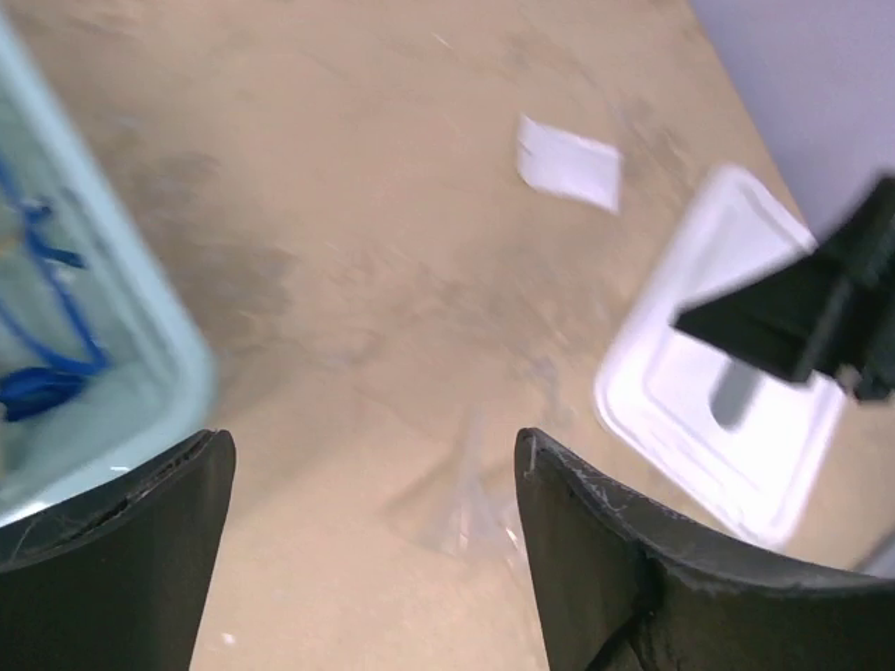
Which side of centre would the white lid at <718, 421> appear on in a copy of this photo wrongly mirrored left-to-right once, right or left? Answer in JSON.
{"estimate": "left"}

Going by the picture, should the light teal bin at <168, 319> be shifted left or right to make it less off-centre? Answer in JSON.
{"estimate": "right"}

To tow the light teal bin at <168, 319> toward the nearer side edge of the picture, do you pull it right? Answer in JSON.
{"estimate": "no"}

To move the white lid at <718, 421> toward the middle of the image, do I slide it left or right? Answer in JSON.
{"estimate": "left"}

